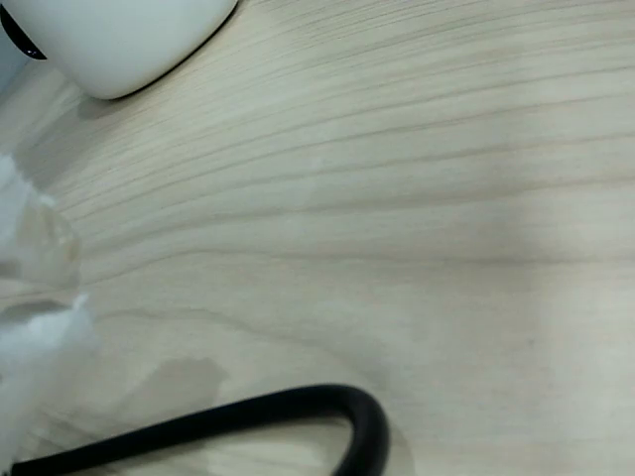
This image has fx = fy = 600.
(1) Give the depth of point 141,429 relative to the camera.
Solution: From the viewpoint of this photo, point 141,429 is 8.0 centimeters away.
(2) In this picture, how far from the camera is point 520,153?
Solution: The depth at point 520,153 is 8.3 centimeters.
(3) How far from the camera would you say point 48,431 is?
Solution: Relative to the camera, point 48,431 sits at a depth of 9.5 centimeters.
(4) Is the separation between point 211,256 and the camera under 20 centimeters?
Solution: yes
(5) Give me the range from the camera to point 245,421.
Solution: Judging by eye, point 245,421 is 7.4 centimeters from the camera.
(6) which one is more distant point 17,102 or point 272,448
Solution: Comparing how far point 17,102 and point 272,448 are from the camera, the farther is point 17,102.
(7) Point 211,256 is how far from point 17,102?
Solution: Between point 17,102 and point 211,256, the distance is 32.2 centimeters.
